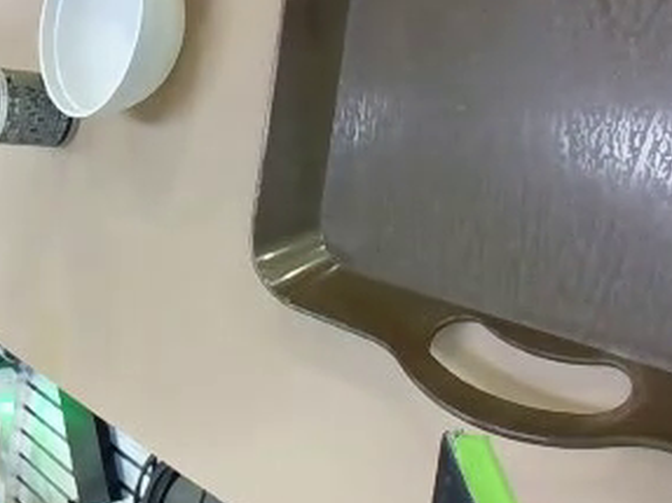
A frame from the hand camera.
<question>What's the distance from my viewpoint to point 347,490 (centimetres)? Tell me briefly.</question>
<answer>39.0 centimetres.</answer>
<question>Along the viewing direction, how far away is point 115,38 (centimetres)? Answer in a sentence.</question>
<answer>Point 115,38 sits about 51.2 centimetres away.</answer>
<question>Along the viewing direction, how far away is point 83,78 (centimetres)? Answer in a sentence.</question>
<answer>The camera is 50.0 centimetres from point 83,78.</answer>
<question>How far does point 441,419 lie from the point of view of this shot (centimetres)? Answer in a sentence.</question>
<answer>It's roughly 35.5 centimetres from the lens.</answer>
